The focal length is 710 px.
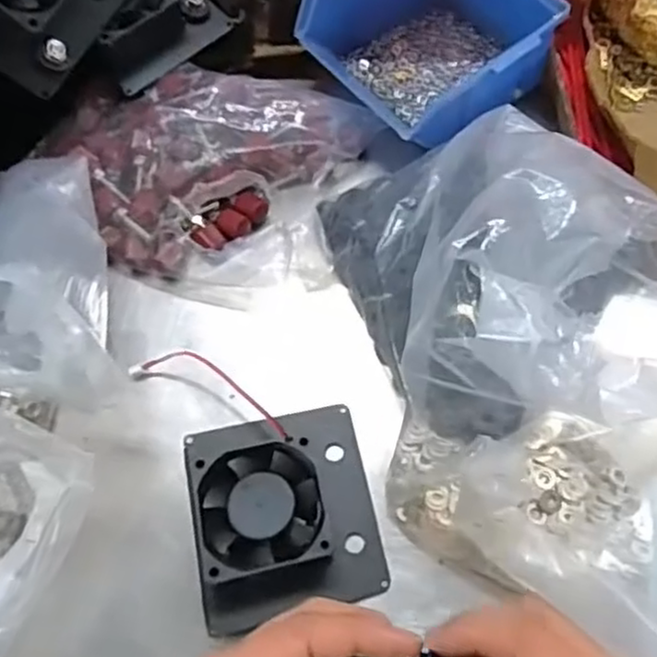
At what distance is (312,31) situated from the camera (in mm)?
467

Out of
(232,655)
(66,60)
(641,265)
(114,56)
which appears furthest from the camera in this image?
(114,56)

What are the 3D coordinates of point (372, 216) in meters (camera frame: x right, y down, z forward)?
(0.026, -0.064, 0.400)

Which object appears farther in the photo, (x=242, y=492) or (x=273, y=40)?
(x=273, y=40)

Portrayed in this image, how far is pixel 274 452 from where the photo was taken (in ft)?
1.18

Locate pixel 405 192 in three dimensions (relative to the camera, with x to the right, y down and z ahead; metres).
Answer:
(0.045, -0.079, 0.402)

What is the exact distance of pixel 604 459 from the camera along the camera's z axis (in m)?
0.36

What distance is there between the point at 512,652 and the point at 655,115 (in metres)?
0.35

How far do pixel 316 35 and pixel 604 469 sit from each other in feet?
1.08

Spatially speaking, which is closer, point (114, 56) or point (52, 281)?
point (52, 281)

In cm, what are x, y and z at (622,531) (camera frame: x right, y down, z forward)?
(14.6, 10.0, 34.1)

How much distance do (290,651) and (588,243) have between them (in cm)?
20.0

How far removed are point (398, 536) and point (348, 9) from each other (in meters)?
0.34

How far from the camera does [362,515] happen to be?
36.9 cm

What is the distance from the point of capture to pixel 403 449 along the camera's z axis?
1.227 feet

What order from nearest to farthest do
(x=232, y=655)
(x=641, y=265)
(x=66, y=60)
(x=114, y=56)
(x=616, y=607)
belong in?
(x=232, y=655)
(x=616, y=607)
(x=641, y=265)
(x=66, y=60)
(x=114, y=56)

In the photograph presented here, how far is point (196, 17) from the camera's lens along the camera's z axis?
1.545ft

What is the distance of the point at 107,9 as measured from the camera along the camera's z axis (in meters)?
0.44

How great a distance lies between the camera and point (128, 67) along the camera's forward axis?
1.515ft

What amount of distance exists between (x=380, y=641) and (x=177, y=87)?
13.62 inches

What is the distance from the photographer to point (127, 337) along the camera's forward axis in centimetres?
42.7

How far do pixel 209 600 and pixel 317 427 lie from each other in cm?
9.9
